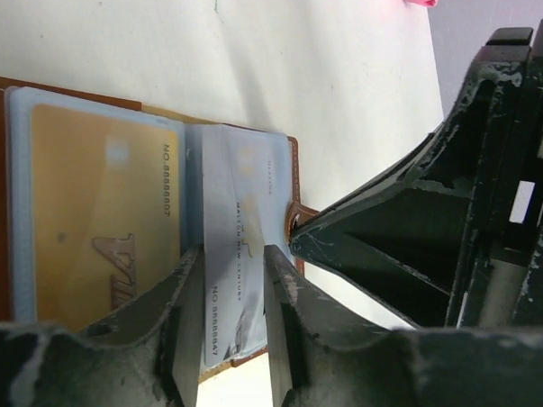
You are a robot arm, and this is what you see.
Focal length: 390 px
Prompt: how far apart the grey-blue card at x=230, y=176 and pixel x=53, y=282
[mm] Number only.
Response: 76

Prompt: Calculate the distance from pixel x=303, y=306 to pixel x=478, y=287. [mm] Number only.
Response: 64

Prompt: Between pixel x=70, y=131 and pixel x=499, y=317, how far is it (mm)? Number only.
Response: 135

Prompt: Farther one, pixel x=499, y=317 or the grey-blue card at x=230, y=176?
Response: grey-blue card at x=230, y=176

